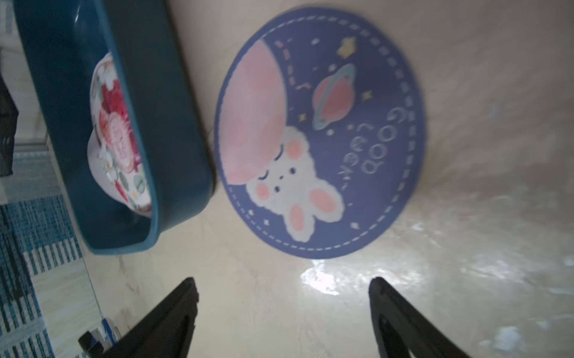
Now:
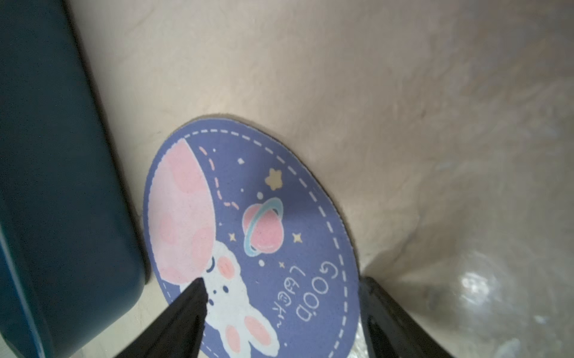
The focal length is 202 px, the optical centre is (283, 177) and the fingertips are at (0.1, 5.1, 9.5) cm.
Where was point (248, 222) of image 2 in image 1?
[319, 97]
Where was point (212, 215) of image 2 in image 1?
[283, 103]
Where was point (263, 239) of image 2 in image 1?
[333, 108]
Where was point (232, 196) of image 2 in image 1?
[305, 77]
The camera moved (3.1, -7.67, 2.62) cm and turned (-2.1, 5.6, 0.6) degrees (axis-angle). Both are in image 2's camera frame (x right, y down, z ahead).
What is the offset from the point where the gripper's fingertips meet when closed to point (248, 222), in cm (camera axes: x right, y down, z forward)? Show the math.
Same point in image 1: (319, 97)
Lens distortion: small
Without the rotation = (319, 97) rotated by (2.1, -5.6, -0.6) degrees = (298, 89)
Disparity in y = 89 - 222 = -133 px
Pixels from centre = 89 - 177 = -88 px
Depth = (focal length * move down - pixels from centre * move ahead) / disparity = (202 * (-7.67) - (-88) * 2.62) / (-133) = (-1549.34 - (-230.56)) / (-133) = -1318.78 / (-133) = 9.9 cm
Right of the camera: about -1.7 cm
Down from the camera: about 2.0 cm
From the fingertips = (right, down, depth) - fingertips = (-1.7, 2.0, 9.9) - (0.1, 5.1, 9.5) = (-1.8, -3.1, 0.4) cm
Between the fingers? no
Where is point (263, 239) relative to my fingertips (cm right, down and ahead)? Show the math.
Same point in image 1: (333, 108)
Lens distortion: small
Without the rotation = (333, 108) rotated by (2.1, -5.6, -0.6) degrees = (312, 101)
Disparity in y = 101 - 239 = -138 px
Pixels from centre = 101 - 177 = -76 px
Depth = (focal length * move down - pixels from centre * move ahead) / disparity = (202 * (-7.67) - (-76) * 2.62) / (-138) = (-1549.34 - (-199.12)) / (-138) = -1350.22 / (-138) = 9.8 cm
Right of the camera: about -1.0 cm
Down from the camera: about 2.8 cm
From the fingertips = (right, down, depth) - fingertips = (-1.0, 2.8, 9.8) - (0.1, 5.1, 9.5) = (-1.1, -2.3, 0.3) cm
Between the fingers? no
